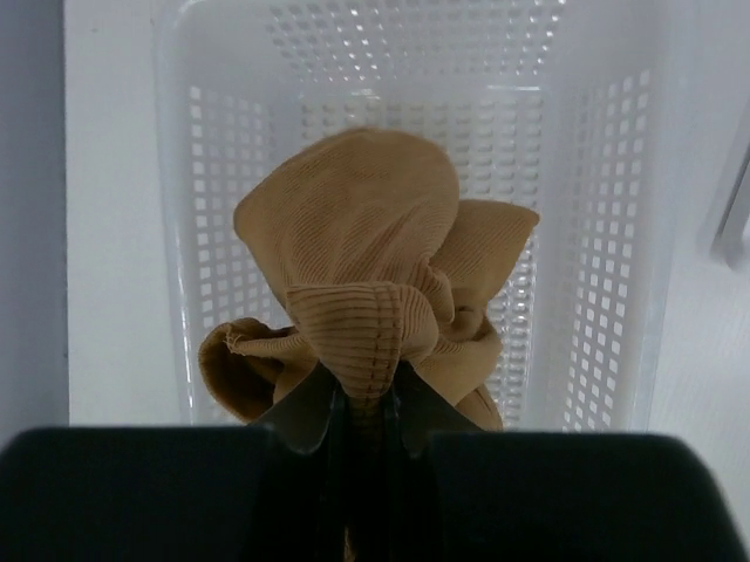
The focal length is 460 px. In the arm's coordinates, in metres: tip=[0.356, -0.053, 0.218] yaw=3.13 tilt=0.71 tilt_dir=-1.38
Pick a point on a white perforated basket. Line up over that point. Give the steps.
White perforated basket: at (553, 100)
Going straight down, the gripper lands at: (418, 267)
Error right in the picture ≈ 0.087 m
Error up in the picture ≈ 0.117 m
Picture right, in the arm's axes = (cos(yaw), sin(yaw)) = (cos(3.13), sin(3.13)) = (-1.000, 0.012)
Picture up, in the arm's axes = (-sin(yaw), cos(yaw)) = (-0.012, -1.000)
Move = error right × picture right + error up × picture up = 0.087 × (-1.000, 0.012) + 0.117 × (-0.012, -1.000) = (-0.088, -0.116) m
Goal = tip + move = (0.356, -0.053) + (-0.088, -0.116) = (0.268, -0.169) m
Length of the move = √((-0.088)² + (-0.116)²) = 0.146 m
Lined up to begin with (within 0.02 m)? 0.146 ≥ 0.02, so no
